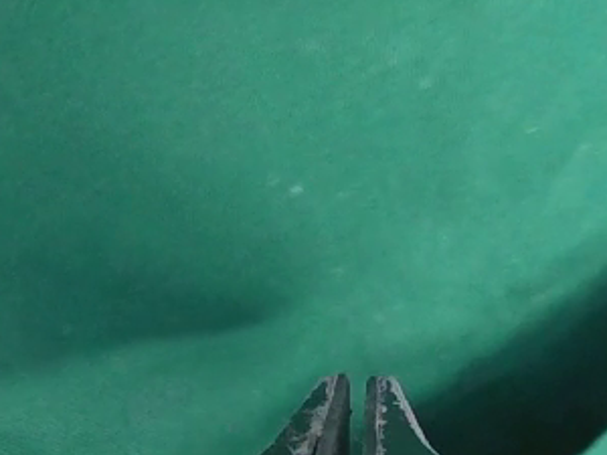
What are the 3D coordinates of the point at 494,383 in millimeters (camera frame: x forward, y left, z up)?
(201, -50, -41)

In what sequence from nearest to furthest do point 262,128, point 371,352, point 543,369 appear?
point 262,128 < point 371,352 < point 543,369

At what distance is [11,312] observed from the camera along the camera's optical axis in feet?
0.477

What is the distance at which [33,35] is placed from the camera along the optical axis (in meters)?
0.127

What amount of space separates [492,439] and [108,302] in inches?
4.52

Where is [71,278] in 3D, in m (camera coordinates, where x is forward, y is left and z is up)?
(0.147, 0.041, -0.009)

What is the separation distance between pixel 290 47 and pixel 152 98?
0.99 inches

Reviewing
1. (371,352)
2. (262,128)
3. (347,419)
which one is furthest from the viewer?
(371,352)

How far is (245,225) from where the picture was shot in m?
0.154

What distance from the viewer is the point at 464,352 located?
192mm

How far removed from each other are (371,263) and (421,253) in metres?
0.012

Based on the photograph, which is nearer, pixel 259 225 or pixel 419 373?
pixel 259 225

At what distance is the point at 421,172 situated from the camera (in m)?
0.163

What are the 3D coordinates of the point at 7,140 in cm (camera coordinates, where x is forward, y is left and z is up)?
(13.3, 4.7, 1.4)

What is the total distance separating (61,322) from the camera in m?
0.150

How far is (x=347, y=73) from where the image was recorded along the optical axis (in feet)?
0.483

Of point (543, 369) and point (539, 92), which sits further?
point (543, 369)

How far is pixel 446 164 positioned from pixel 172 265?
59 millimetres

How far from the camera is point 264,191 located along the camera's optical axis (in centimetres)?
15.2

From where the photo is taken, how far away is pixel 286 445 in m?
0.106

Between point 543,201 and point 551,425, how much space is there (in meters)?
0.075

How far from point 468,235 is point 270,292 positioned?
1.85 inches
